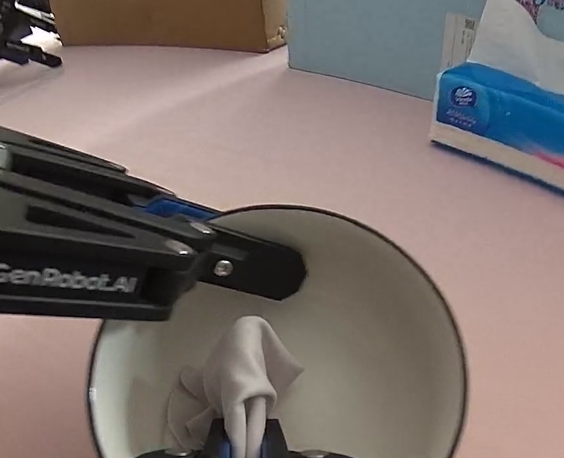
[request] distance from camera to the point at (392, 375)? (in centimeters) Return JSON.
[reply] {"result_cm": 14.2}
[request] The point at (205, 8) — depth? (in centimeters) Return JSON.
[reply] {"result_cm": 60.3}
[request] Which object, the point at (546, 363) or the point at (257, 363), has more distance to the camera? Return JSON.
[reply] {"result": "point at (546, 363)"}
